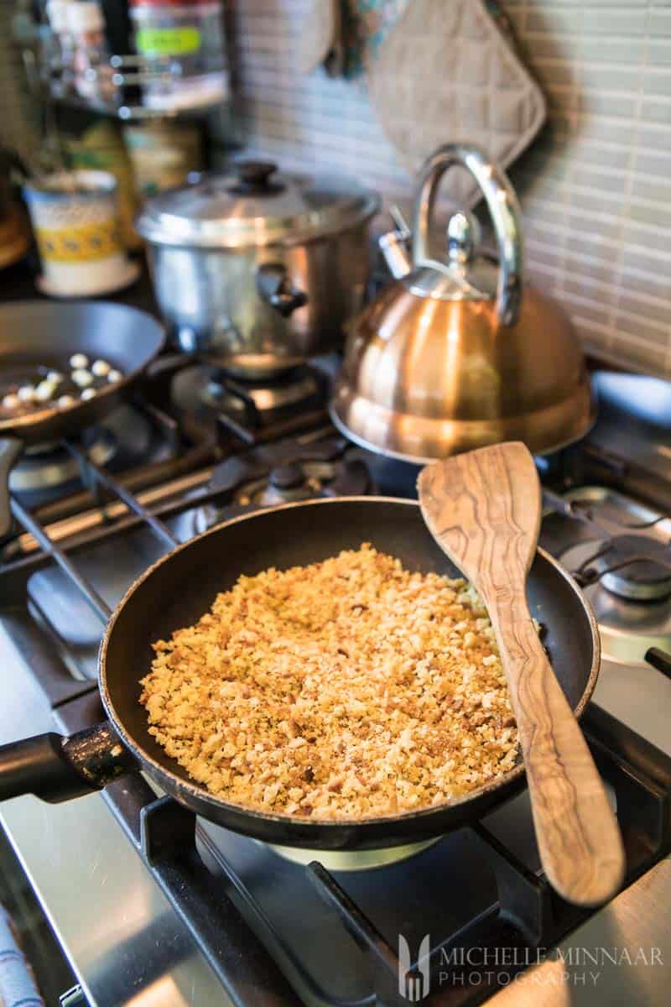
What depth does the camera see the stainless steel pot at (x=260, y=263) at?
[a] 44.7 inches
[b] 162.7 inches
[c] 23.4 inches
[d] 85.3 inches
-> a
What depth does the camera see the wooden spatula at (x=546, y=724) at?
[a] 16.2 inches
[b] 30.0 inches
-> b
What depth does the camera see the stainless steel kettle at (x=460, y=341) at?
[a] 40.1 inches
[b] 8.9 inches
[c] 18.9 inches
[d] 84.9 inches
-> a
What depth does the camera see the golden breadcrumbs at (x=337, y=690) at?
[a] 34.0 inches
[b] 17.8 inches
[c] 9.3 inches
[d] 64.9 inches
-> a
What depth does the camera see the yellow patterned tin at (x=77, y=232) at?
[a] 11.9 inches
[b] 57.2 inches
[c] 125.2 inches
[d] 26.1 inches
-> b
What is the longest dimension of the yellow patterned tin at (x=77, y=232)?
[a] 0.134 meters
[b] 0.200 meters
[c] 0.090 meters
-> a
